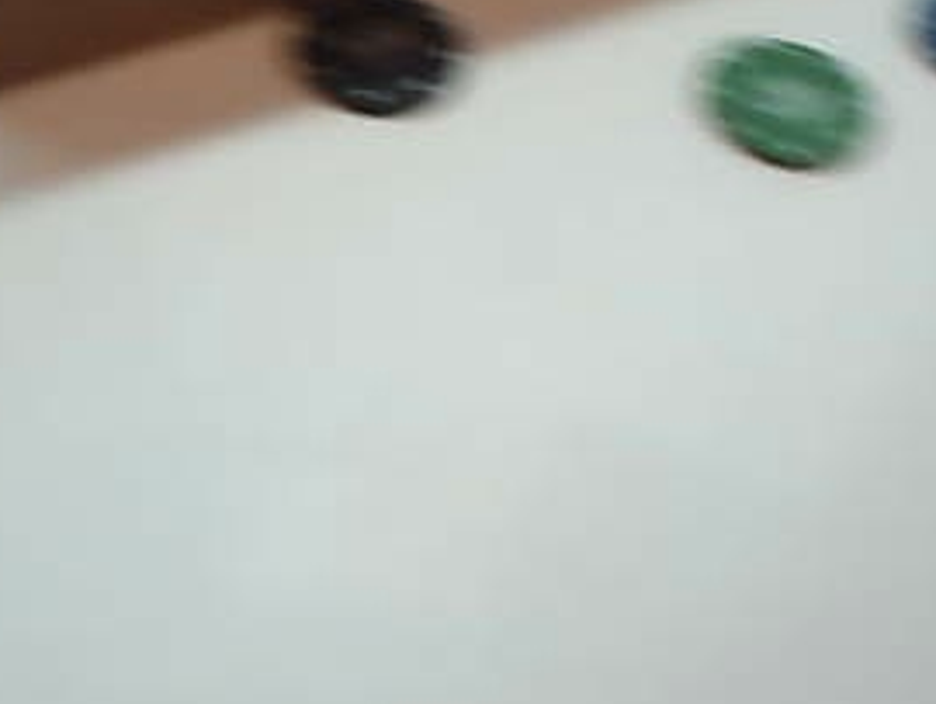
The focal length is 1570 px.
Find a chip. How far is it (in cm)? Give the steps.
Location: (788, 102)
Edges: (711, 63), (859, 137)
Size in the image = √((859 − 711)² + (137 − 63)²) = 165 px
True size ≈ 3.7 cm
Distance = focal length × true size ÷ size in the image = 1570 × 3.7 ÷ 165 = 35.2 cm
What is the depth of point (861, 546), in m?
0.280
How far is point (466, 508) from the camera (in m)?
0.277
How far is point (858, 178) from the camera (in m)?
0.338
